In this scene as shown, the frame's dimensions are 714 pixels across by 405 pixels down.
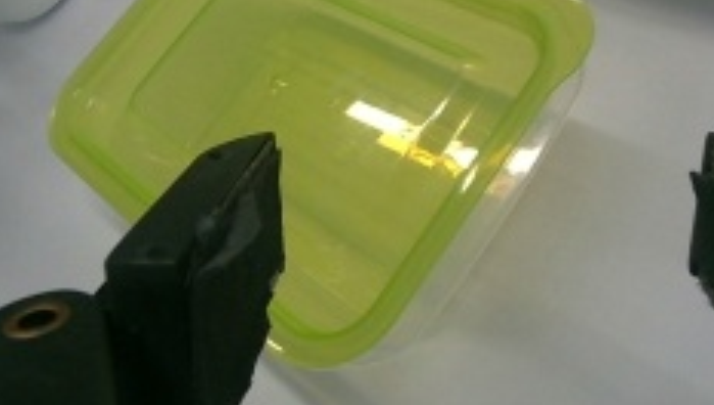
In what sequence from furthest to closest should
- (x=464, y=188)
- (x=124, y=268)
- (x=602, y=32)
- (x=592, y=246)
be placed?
1. (x=602, y=32)
2. (x=592, y=246)
3. (x=464, y=188)
4. (x=124, y=268)

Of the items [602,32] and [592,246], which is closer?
[592,246]

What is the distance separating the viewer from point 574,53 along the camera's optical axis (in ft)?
0.499

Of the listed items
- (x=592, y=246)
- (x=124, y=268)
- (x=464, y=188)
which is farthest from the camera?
(x=592, y=246)

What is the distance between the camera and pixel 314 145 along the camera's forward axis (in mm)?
237

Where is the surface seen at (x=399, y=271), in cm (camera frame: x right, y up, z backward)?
(1.0, -1.5, -15.3)

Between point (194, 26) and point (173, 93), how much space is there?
0.024 meters

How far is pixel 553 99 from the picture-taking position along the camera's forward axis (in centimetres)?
15.8

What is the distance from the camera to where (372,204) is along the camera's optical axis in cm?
22.1

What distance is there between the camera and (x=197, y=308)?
73 millimetres

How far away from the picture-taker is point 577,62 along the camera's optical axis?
152mm

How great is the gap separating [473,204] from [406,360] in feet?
0.211

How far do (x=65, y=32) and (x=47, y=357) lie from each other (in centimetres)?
30.2

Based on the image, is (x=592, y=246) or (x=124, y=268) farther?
(x=592, y=246)

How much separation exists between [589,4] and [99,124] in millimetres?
166

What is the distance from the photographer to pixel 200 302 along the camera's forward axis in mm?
74

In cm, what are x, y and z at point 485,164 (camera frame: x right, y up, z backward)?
(3.0, 0.9, -15.4)

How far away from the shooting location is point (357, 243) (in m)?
0.218

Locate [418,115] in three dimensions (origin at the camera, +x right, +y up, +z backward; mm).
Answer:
(21, 29, -222)

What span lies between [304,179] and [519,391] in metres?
0.101

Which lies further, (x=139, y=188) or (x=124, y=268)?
(x=139, y=188)

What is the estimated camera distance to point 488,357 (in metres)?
0.187

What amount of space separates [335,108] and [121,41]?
7.4 cm
